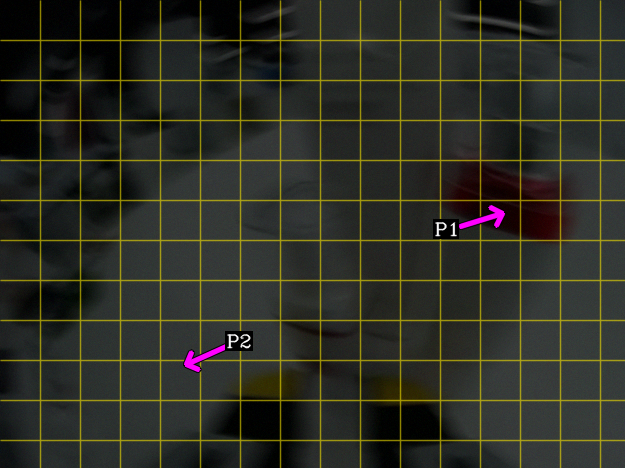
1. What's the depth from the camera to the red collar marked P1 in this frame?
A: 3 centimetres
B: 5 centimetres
B
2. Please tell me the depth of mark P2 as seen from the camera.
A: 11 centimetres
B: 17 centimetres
B
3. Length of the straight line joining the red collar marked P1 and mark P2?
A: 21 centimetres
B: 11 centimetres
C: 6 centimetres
A
